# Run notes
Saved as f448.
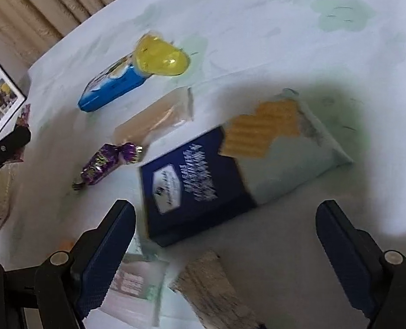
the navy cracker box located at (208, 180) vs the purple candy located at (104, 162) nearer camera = the navy cracker box
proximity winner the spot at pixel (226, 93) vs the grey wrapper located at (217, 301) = the grey wrapper located at (217, 301)
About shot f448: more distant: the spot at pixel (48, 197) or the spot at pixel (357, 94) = the spot at pixel (48, 197)
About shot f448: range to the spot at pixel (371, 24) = 5.8 inches
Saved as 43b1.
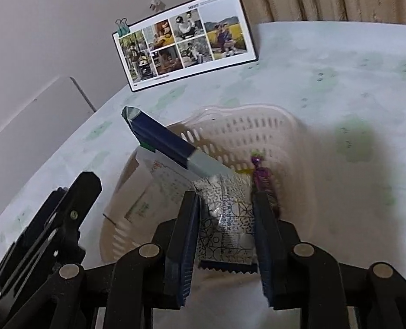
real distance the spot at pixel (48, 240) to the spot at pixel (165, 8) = 46.6 inches
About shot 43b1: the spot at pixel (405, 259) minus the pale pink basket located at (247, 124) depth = -3.5 inches
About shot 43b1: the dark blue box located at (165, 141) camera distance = 8.3 inches
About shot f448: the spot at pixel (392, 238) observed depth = 3.6 inches
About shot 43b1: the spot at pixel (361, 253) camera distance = 6.9 inches
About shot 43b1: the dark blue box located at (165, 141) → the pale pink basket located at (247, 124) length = 3.1 inches
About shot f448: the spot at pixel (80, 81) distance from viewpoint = 14.5 inches
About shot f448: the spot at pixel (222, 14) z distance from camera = 10.0 inches
